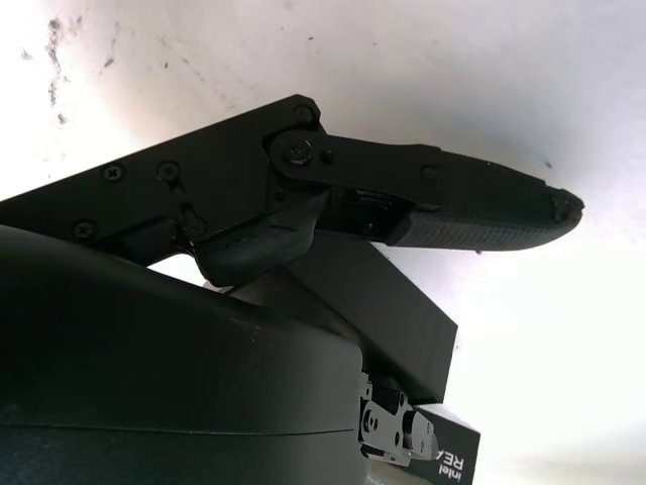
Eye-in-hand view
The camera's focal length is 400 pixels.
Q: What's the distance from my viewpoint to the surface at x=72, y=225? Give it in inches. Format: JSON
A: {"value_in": 2.8}
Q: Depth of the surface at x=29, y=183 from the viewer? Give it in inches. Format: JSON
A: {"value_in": 8.6}
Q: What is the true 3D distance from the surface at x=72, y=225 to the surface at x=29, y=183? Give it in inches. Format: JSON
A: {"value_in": 7.6}
